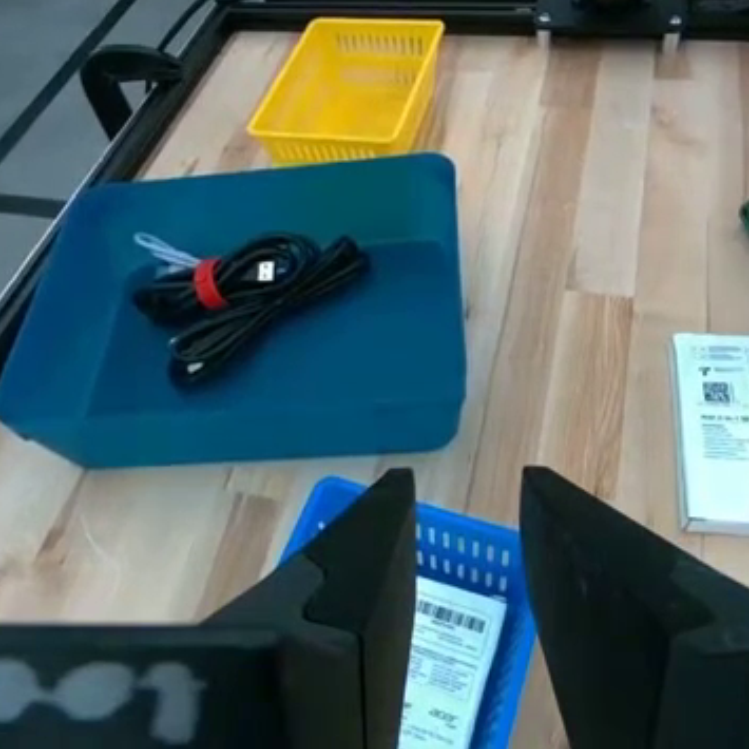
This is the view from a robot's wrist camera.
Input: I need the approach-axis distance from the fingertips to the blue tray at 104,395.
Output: 31.4 cm.
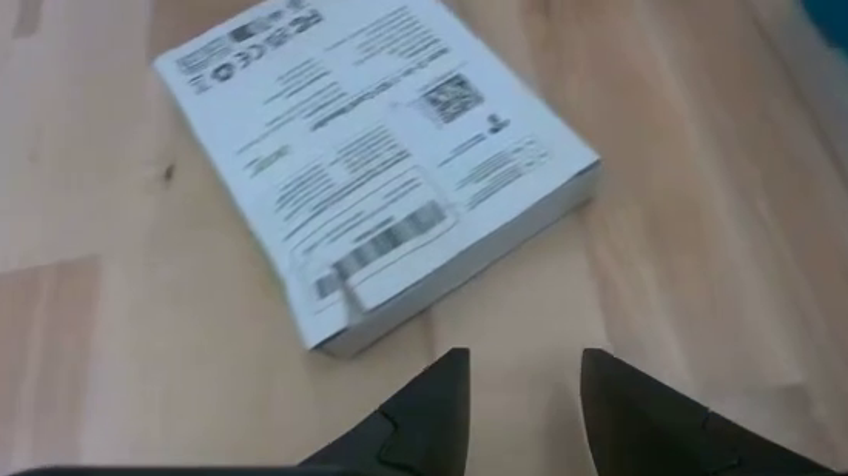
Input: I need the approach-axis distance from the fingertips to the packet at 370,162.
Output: 4.1 cm.
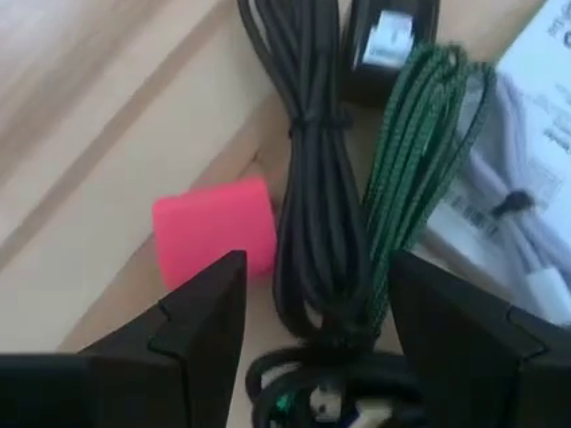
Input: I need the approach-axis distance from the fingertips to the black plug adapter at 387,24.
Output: 6.7 cm.
